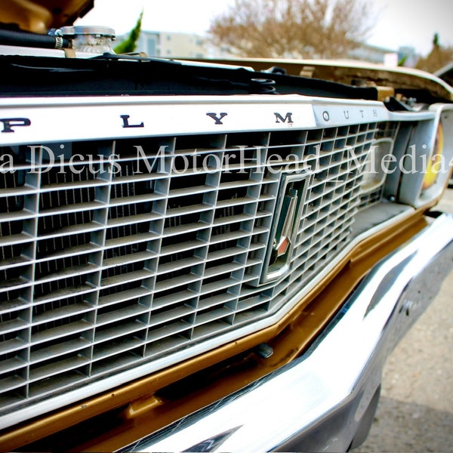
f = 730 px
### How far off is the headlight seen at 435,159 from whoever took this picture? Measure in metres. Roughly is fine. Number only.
1.8

